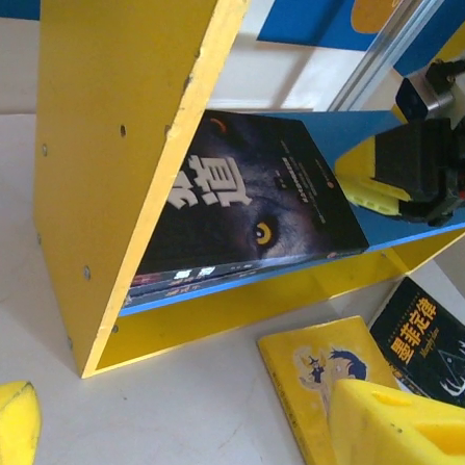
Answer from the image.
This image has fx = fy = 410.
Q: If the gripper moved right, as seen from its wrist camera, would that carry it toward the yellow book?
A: Yes.
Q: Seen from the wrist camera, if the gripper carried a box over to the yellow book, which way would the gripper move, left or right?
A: Right.
